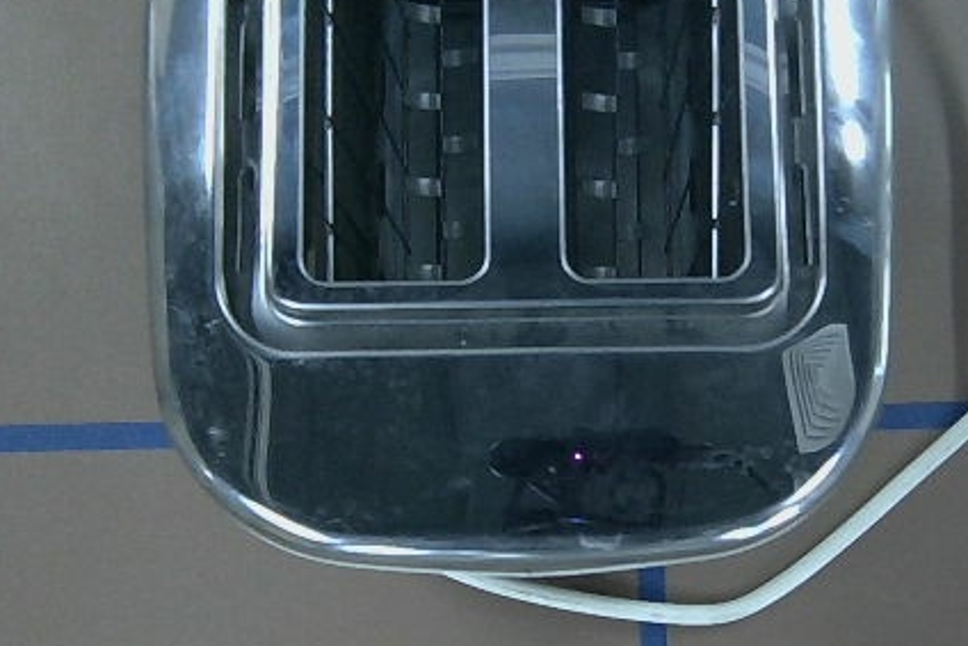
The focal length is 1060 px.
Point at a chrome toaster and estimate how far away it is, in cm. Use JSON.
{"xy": [512, 211], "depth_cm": 21.5}
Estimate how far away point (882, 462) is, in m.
0.397
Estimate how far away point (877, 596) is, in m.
0.393
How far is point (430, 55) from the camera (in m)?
0.312
